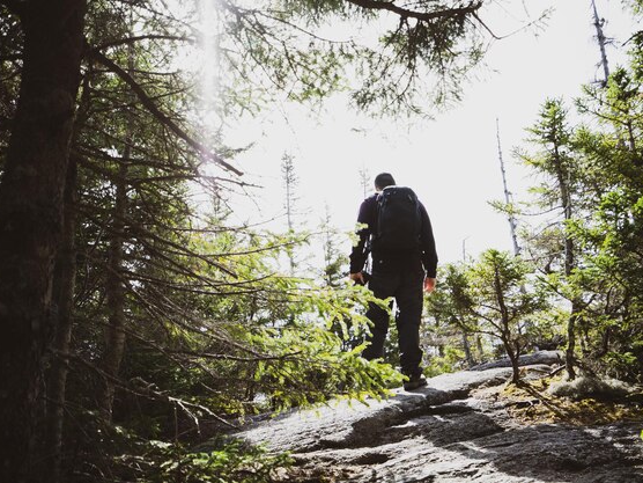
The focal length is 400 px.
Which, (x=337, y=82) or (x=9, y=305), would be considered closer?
(x=9, y=305)

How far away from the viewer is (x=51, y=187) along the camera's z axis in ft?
7.39

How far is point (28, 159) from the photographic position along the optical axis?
86.3 inches

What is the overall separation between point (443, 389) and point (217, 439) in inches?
124

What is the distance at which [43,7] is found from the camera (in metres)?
2.44

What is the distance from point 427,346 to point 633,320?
74.2ft

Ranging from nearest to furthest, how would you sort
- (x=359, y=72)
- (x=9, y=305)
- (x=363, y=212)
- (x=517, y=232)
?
(x=9, y=305), (x=359, y=72), (x=363, y=212), (x=517, y=232)

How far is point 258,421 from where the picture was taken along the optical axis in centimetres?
624

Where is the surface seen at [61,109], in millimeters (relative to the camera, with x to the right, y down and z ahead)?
(-1544, -783, 2344)

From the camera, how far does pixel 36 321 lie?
6.79ft

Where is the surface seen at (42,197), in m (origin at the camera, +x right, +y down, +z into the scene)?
(-1.56, -0.24, 2.20)

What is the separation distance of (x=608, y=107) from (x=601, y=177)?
1.86m

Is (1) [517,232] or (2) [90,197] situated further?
(1) [517,232]

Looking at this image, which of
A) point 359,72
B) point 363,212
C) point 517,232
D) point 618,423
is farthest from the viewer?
point 517,232

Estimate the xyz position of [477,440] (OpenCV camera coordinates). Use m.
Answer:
(1.48, 1.89, 3.88)

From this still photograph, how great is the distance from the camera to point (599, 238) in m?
4.05

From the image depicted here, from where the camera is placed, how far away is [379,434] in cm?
448

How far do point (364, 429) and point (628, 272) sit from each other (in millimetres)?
3092

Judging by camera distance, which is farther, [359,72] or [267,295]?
[359,72]

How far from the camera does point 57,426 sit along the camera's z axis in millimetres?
2695

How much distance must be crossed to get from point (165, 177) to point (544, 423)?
418 centimetres

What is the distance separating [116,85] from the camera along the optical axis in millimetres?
4943

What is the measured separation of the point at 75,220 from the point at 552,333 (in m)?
5.84
